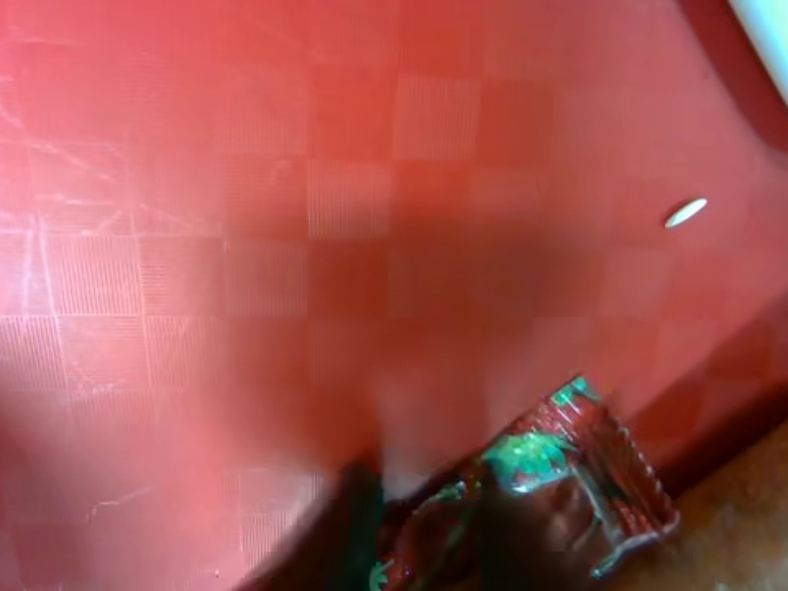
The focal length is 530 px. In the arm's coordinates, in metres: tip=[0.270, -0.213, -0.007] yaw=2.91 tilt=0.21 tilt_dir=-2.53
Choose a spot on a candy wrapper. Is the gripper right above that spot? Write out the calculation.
Candy wrapper: at (568, 481)
Going straight down, the gripper lands at: (421, 472)
Gap right in the picture ~ 0.024 m
Gap up in the picture ~ 0.004 m
Picture right, in the arm's axes = (cos(yaw), sin(yaw)) = (cos(2.91), sin(2.91)) = (-0.973, 0.230)
Picture up, in the arm's axes = (-sin(yaw), cos(yaw)) = (-0.230, -0.973)
Move = gap right * picture right + gap up * picture up = 0.024 * (-0.973, 0.230) + 0.004 * (-0.230, -0.973) = (-0.024, 0.002) m
New position = tip + move = (0.270, -0.213) + (-0.024, 0.002) = (0.246, -0.211) m
Length of the move = sqrt((-0.024)**2 + 0.002**2) = 0.024 m
Lined up (within 0.02 m)? 0.024 >= 0.02, so no
